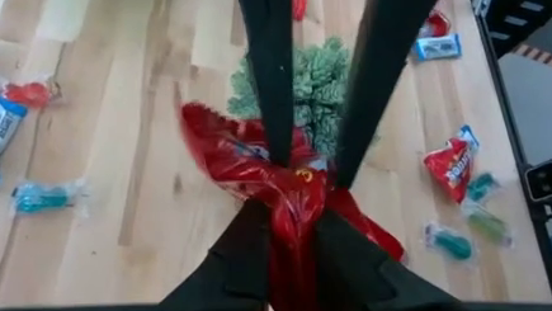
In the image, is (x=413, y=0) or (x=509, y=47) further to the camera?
(x=509, y=47)

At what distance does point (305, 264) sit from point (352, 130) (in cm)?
3.7

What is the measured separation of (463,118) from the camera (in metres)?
0.583

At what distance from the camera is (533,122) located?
6.350 ft

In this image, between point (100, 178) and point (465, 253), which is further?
point (465, 253)

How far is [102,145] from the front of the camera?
1.342ft

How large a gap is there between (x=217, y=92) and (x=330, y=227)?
0.408 m

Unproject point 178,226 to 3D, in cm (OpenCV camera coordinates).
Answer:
(-9.6, 7.0, 39.9)

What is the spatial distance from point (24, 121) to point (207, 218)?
208mm

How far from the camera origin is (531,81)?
2061 mm

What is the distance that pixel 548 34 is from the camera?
2.248m

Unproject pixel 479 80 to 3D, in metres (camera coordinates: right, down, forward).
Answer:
(0.301, -0.112, 0.628)

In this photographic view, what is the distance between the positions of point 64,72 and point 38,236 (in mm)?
179

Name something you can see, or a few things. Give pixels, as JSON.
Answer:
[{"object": "red candy packet", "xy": [222, 145]}]

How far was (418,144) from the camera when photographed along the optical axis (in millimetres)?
539

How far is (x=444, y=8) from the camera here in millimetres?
681

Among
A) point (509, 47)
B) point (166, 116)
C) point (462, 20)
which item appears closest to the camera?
point (166, 116)

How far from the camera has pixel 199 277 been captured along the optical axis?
0.066 m
